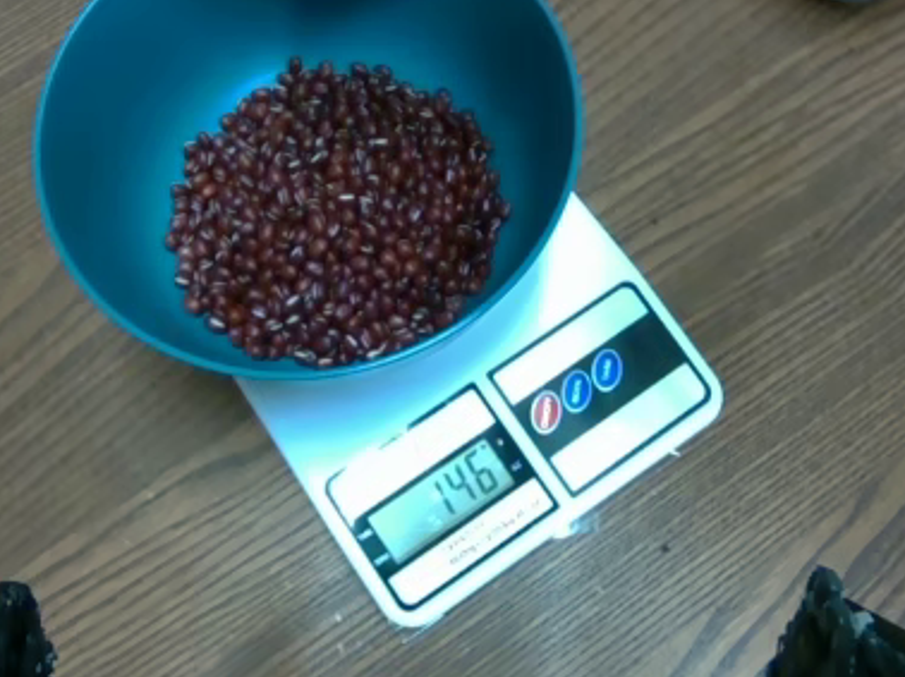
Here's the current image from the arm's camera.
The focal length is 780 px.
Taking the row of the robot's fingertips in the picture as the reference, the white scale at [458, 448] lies above it.
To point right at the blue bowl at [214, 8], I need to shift 7.8cm left and 6.1cm up.
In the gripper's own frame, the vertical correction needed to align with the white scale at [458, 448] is 8.7cm down.
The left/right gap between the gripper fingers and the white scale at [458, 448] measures 1.2cm right.
